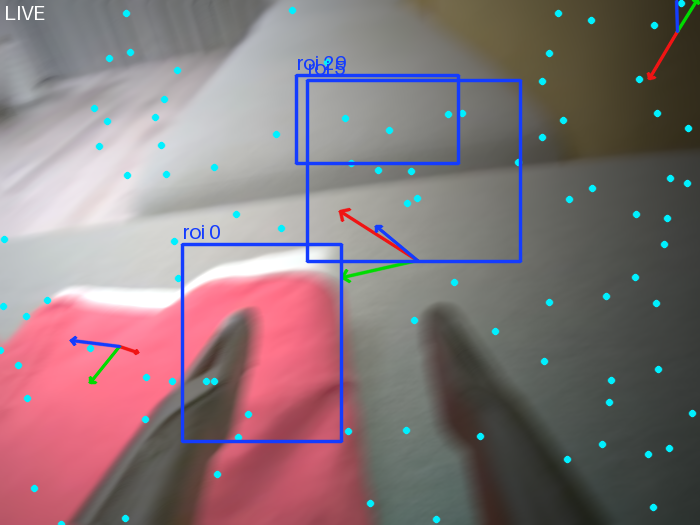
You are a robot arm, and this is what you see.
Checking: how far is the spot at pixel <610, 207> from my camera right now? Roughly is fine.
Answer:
Approximately 279 mm.
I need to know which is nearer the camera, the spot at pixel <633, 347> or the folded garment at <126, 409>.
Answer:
The folded garment at <126, 409>.
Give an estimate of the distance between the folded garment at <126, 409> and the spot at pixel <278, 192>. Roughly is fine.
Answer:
Approximately 390 mm.
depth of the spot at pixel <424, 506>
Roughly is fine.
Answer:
Approximately 140 mm.
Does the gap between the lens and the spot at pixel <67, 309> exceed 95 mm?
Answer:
Yes.
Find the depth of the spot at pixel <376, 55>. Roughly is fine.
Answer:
Approximately 749 mm.
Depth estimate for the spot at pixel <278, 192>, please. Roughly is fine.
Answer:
Approximately 510 mm.
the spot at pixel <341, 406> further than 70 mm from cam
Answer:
Yes.
